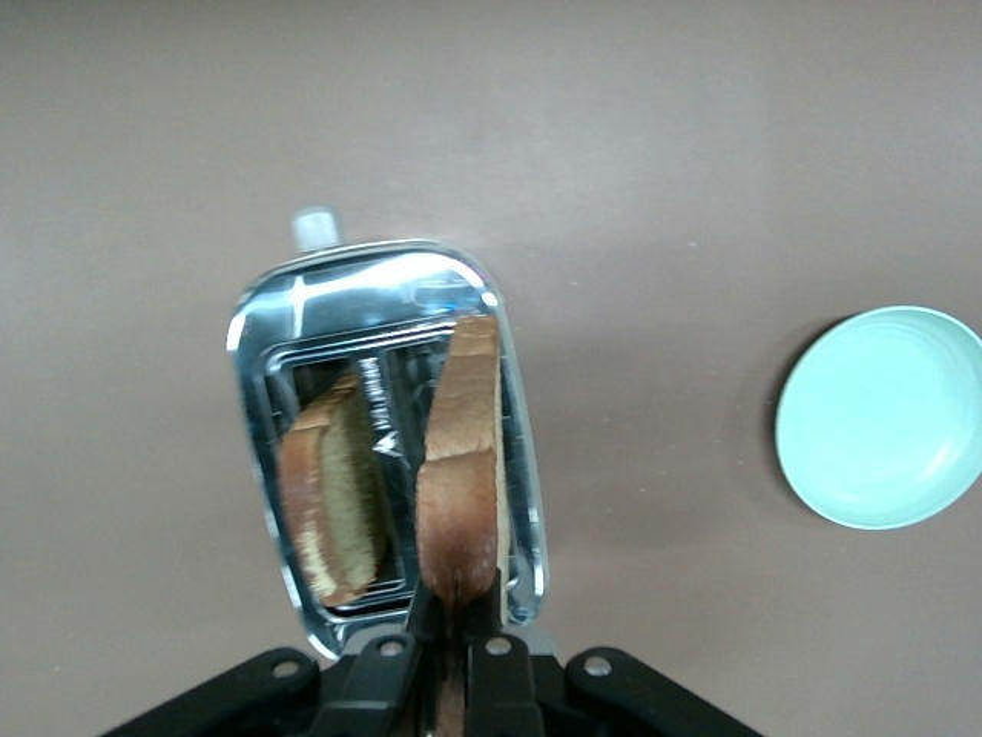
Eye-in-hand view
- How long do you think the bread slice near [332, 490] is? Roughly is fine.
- 107 mm
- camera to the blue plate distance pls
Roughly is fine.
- 523 mm
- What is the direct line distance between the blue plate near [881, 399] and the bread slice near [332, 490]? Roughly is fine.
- 480 mm
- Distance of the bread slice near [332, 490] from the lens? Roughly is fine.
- 302 mm
